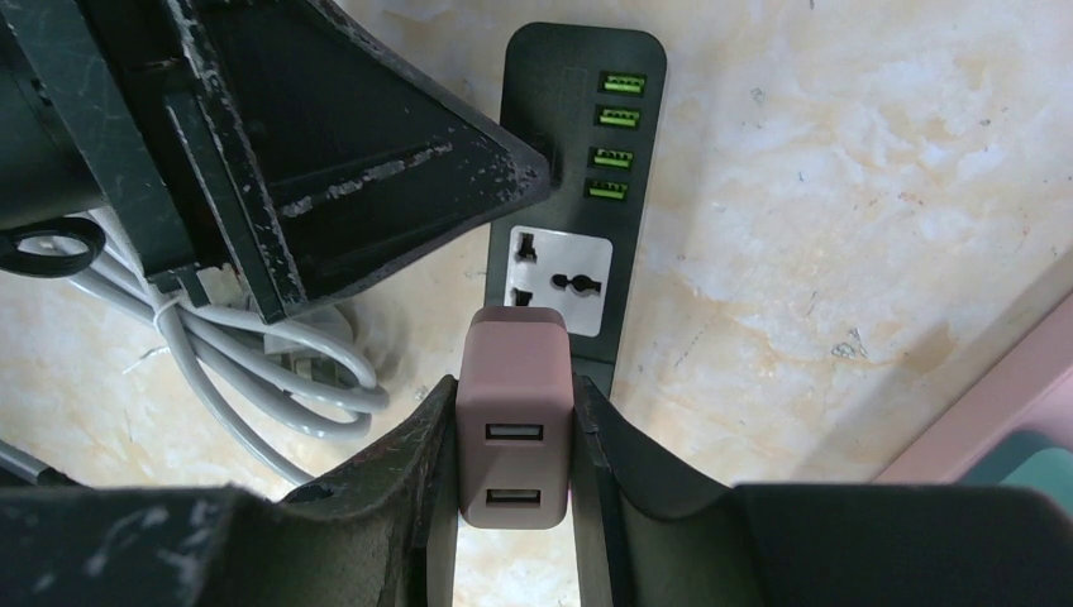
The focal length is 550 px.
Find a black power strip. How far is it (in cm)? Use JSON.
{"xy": [586, 72], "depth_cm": 16.0}
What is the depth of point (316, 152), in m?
0.123
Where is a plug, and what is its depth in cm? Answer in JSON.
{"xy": [557, 259], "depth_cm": 18.0}
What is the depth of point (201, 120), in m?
0.098
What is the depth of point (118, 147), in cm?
9.8
